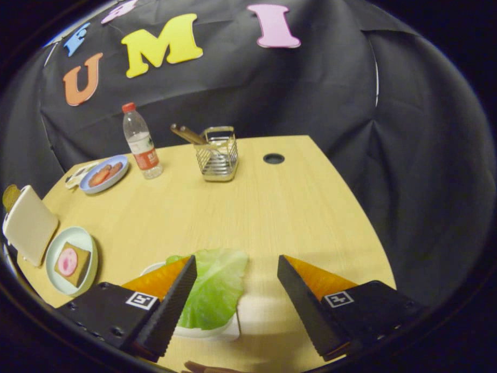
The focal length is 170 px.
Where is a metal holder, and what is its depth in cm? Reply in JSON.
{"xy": [223, 142], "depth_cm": 34.1}
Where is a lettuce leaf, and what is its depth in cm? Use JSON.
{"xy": [218, 309], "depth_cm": 15.0}
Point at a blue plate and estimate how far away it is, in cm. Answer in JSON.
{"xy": [119, 158], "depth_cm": 53.1}
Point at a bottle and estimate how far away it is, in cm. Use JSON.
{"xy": [137, 133], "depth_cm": 35.1}
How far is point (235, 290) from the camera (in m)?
0.175
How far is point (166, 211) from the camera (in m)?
0.326
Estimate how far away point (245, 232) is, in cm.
26.8
